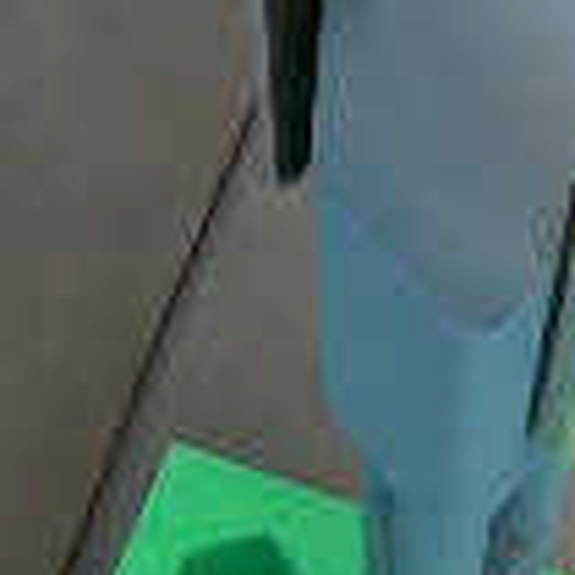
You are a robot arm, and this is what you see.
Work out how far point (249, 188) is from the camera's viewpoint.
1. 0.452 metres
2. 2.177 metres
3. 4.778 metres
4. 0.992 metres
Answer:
1
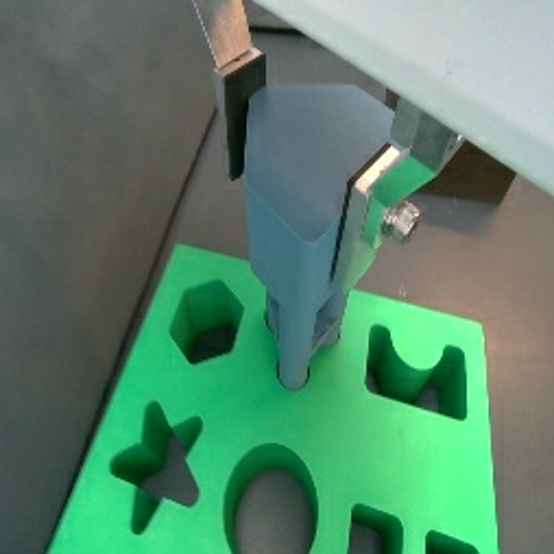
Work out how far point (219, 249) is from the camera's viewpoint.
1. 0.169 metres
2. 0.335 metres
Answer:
2
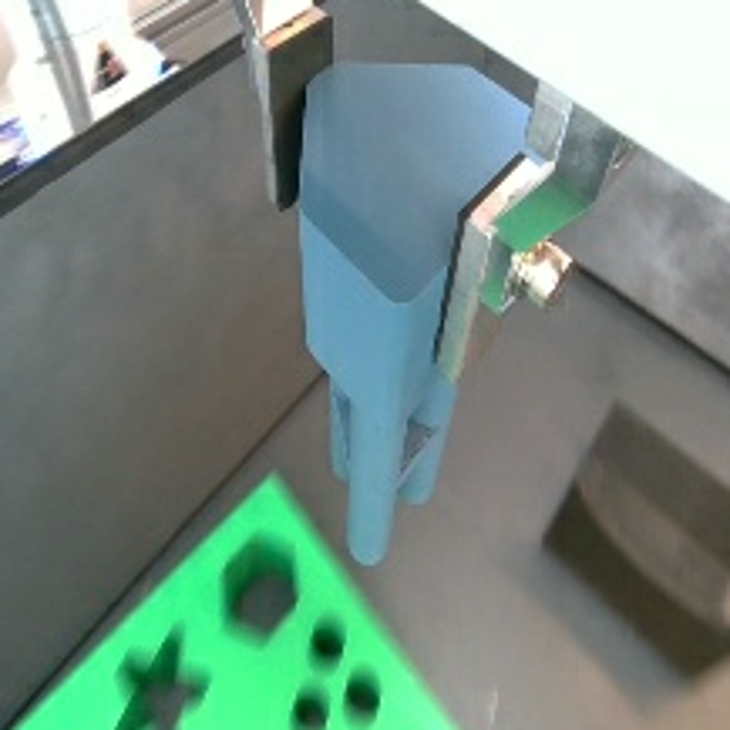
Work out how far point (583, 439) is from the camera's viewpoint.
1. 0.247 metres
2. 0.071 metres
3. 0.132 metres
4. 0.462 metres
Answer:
4
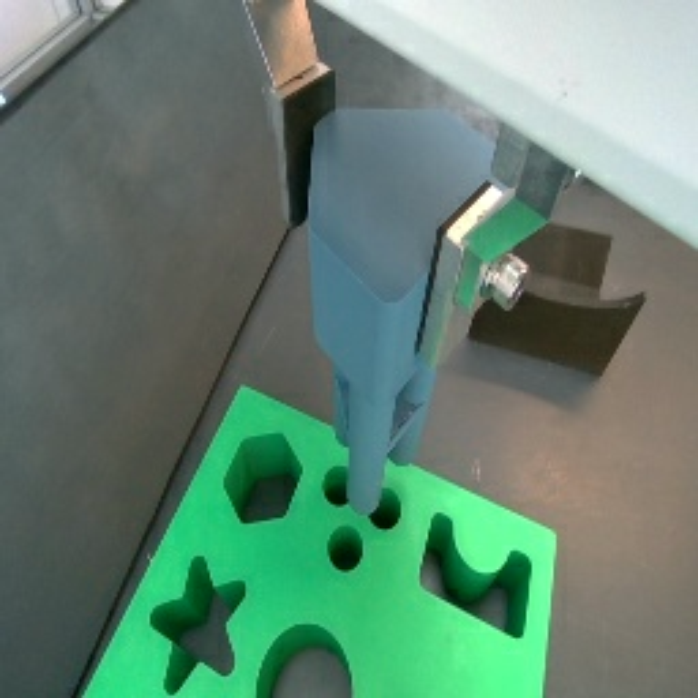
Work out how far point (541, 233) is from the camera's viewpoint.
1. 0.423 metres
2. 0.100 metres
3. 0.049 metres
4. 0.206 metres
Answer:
1
